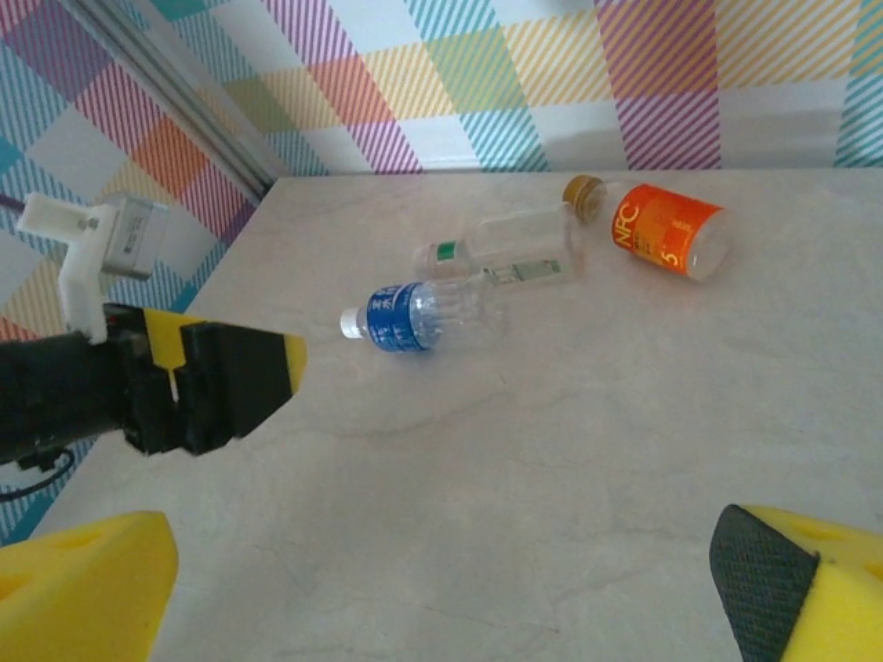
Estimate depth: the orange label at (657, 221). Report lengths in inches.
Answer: Close to 16.9 inches.
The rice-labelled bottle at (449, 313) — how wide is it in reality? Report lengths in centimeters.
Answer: I'd put it at 6.3 centimeters.
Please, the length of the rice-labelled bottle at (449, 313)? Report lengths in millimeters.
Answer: Best guess, 161 millimeters.
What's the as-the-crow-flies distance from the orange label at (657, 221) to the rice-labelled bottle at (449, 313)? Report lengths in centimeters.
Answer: Looks like 19.0 centimeters.
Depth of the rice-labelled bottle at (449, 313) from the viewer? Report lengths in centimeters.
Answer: Somewhere near 49.2 centimeters.
